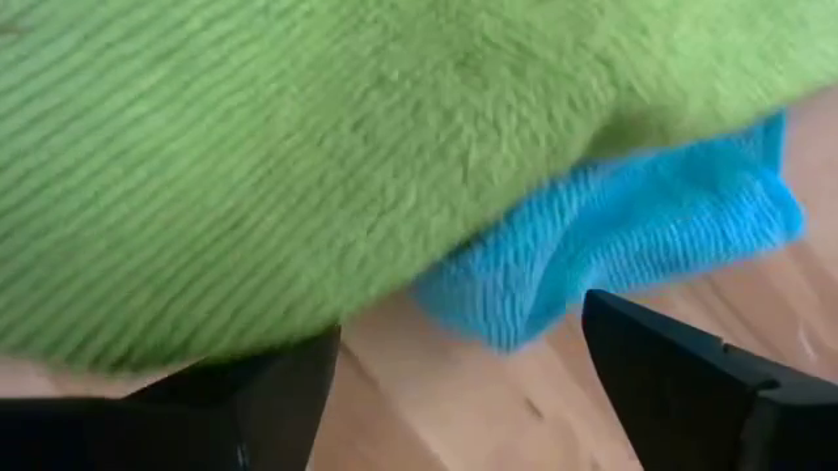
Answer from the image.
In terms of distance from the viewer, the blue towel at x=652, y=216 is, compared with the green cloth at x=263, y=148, farther.
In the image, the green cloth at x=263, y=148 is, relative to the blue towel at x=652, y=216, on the left.
